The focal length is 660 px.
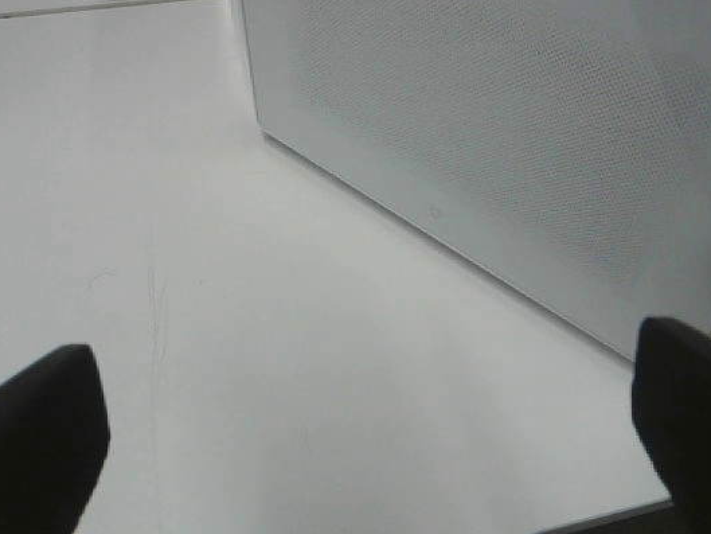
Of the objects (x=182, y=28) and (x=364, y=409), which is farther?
(x=182, y=28)

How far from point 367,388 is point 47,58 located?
1.458ft

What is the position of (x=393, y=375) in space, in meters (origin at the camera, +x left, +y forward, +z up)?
(-0.023, 0.408, -0.066)

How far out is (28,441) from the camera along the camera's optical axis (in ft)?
0.328

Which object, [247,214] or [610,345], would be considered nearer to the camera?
[610,345]

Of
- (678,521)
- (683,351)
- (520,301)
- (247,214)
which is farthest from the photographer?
(247,214)

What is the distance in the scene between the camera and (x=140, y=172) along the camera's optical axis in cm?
51.8

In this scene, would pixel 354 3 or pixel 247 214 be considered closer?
pixel 354 3

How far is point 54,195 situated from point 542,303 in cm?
36.1

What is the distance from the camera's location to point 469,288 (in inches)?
17.73

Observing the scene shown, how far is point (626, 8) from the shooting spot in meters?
0.260

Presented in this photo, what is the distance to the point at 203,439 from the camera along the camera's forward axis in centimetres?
38.3

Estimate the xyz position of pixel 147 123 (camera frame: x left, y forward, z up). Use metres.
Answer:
(0.175, 0.556, 0.121)

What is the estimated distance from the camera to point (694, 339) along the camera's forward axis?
10.7cm

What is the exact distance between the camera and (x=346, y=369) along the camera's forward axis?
0.411m

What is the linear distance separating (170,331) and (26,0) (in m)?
0.454

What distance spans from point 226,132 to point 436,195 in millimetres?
210

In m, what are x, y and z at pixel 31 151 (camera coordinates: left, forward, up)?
(0.257, 0.532, 0.092)

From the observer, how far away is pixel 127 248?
470 mm

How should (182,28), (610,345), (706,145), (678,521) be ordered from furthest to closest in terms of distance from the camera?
(182,28) > (610,345) > (678,521) > (706,145)

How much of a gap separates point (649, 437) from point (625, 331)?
0.292m

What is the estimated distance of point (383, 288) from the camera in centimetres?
44.9

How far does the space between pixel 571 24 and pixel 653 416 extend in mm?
215
